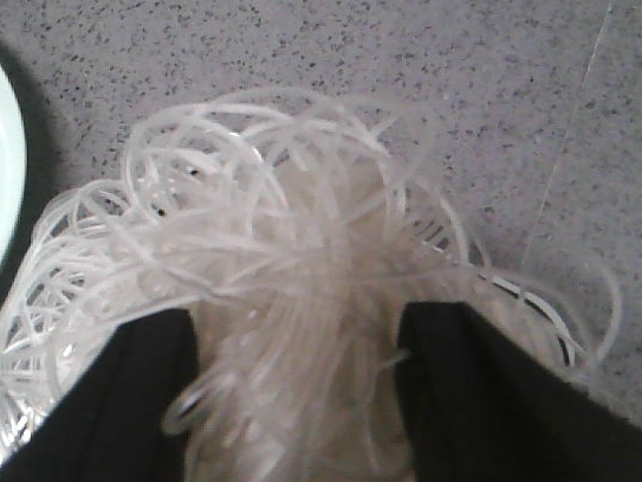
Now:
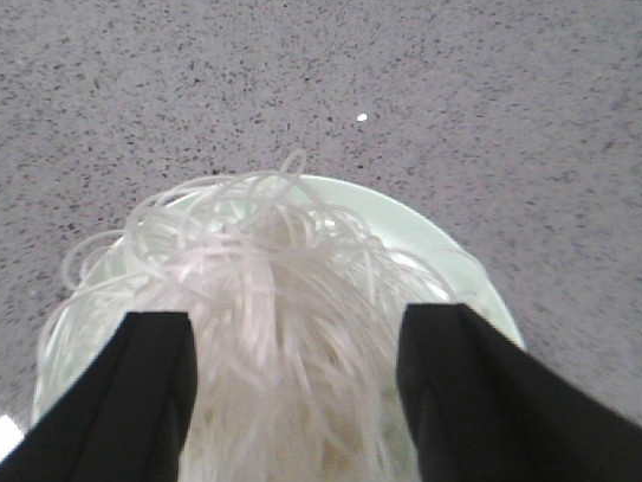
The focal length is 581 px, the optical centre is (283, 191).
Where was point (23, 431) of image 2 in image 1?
out of view
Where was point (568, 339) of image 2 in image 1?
[95, 77]
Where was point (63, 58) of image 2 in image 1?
out of view
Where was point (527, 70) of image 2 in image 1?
out of view
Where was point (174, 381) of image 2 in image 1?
on the gripper
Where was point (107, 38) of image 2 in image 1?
out of view
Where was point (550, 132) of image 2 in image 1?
out of view
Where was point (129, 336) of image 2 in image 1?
on the gripper
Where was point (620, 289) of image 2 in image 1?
[150, 19]
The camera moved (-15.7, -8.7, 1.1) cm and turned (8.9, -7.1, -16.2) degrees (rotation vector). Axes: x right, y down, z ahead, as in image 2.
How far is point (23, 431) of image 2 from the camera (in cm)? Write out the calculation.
Same point in image 1: out of view, so can't triangulate
Depth ~ 22.1 cm
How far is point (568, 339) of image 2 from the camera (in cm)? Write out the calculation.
Same point in image 1: (95, 77)
Lens distortion: small
Corrected for the turn = (95, 77) rotated by (-8.9, 7.1, 16.2) degrees = (199, 134)
Parallax in x = 199 - 568 = -369 px
Pixels from centre = 199 - 283 = -84 px
Depth = (focal length * move right - pixels from centre * move ahead) / parallax = (581 * (-15.7) - (-84) * 1.1) / (-369) = (-9121.7 - (-92.4)) / (-369) = -9029.3 / (-369) = 24.5 cm
